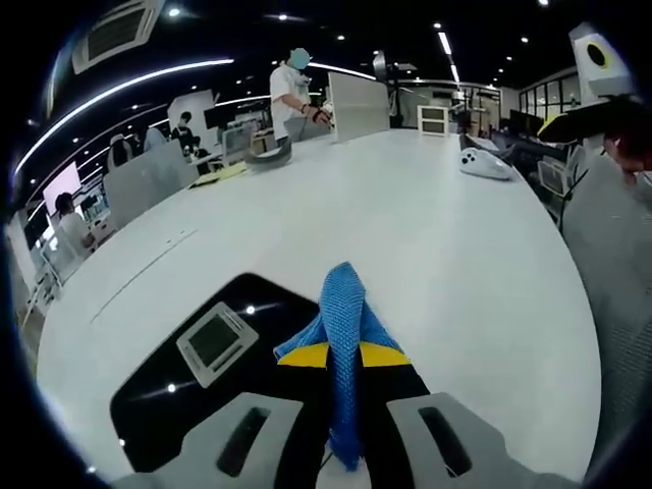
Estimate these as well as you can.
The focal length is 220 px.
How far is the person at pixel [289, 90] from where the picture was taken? 1.182 m
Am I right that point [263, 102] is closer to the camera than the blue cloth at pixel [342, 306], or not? no
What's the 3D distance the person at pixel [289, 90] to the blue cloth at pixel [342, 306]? 1.601 m
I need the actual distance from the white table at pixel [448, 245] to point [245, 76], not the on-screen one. 6.501 m
